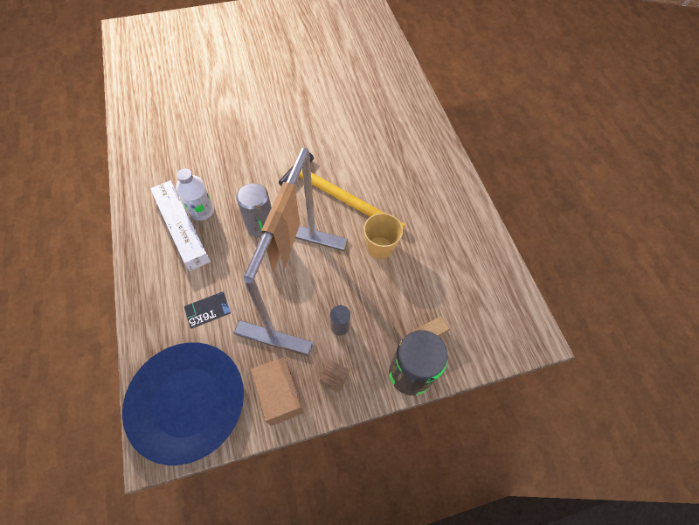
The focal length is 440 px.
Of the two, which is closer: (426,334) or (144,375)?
(426,334)

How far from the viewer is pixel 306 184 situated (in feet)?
2.67

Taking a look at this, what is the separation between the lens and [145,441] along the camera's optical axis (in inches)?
30.72

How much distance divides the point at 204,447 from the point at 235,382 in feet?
0.40

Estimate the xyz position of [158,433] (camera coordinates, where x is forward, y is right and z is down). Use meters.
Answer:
(0.796, -0.348, 0.311)

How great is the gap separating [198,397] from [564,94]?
236.9cm

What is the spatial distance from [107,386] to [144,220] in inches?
34.40

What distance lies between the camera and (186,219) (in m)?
0.97

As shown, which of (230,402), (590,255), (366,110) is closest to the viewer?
(230,402)

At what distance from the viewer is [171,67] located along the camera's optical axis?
4.092 feet

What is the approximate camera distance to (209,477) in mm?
1445

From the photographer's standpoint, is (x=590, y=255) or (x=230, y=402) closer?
(x=230, y=402)

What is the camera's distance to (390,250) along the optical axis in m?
0.94

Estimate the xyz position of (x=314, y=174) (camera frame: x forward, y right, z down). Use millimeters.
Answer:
(1058, -84, -213)

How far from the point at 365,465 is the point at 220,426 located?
82.9 centimetres

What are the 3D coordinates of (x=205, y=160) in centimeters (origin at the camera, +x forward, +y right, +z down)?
(109.6, -36.1, -25.6)

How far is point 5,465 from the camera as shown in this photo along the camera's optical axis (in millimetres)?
1444

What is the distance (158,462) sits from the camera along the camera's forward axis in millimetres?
759

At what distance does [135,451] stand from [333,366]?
0.39 m

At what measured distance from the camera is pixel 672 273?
1.84 metres

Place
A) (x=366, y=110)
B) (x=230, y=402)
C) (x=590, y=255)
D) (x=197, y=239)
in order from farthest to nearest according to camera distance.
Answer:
(x=590, y=255)
(x=366, y=110)
(x=197, y=239)
(x=230, y=402)

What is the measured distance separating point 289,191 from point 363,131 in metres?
0.53
